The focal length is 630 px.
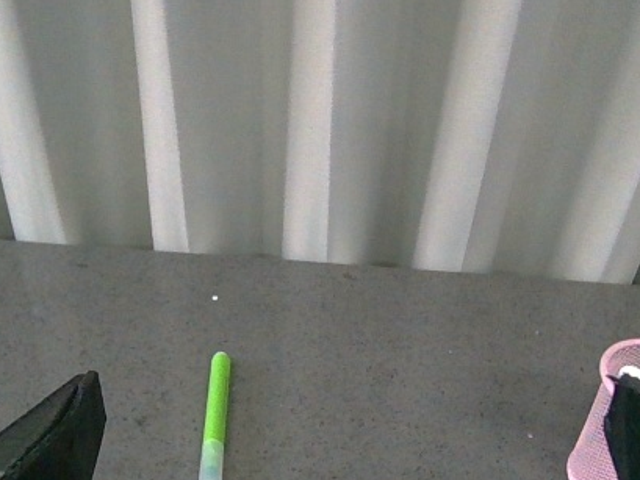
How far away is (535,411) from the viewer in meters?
0.503

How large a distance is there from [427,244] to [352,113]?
177mm

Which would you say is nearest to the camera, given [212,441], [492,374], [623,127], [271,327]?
[212,441]

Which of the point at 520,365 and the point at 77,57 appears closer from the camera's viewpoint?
the point at 520,365

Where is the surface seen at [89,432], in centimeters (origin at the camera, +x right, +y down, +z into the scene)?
(-3.5, 2.9, 9.2)

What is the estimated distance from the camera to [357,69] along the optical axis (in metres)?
0.576

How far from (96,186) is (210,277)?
173 mm

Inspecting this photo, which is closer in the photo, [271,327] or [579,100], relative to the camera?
[271,327]

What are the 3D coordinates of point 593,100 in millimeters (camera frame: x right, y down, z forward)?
(269, -137, 632)

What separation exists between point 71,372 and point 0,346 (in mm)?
77

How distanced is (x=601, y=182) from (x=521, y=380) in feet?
0.803

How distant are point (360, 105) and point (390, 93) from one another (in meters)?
0.033

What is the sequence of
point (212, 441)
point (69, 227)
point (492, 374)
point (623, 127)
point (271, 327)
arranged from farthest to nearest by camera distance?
point (69, 227) > point (623, 127) > point (271, 327) > point (492, 374) > point (212, 441)

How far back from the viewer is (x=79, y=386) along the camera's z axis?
0.089 m

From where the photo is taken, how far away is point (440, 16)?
0.582 metres

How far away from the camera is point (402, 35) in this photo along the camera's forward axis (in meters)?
0.583

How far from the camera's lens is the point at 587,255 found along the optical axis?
0.693 m

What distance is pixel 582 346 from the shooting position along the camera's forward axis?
0.586 meters

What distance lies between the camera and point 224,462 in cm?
42.9

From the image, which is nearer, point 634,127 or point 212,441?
point 212,441

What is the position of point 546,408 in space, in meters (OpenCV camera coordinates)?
(0.184, 0.137, 0.508)

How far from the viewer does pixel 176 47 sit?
0.561m

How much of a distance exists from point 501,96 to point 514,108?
2.3 centimetres
